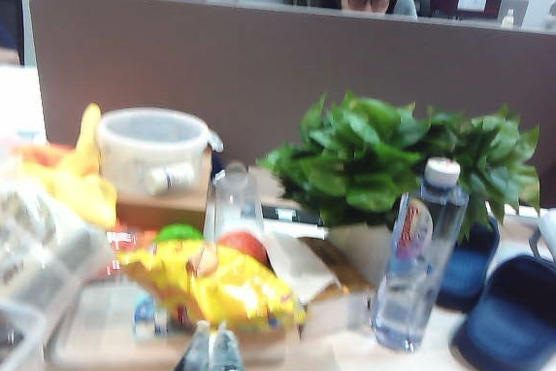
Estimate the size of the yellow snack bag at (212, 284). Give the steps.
Actual size: about 16.4 cm
Edges: (125, 271), (294, 296)
Apparent size = sqrt((294 - 125)^2 + (296 - 271)^2) = 171 px
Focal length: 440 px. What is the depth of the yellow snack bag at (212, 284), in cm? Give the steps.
Depth = focal length * actual size / apparent size = 440 * 16.4 / 171 = 42.2 cm
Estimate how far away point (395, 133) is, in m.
0.48
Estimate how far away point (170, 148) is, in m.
0.58
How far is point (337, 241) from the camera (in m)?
0.59
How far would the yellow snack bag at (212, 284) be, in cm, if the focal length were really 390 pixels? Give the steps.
Depth = focal length * actual size / apparent size = 390 * 16.4 / 171 = 37.4 cm
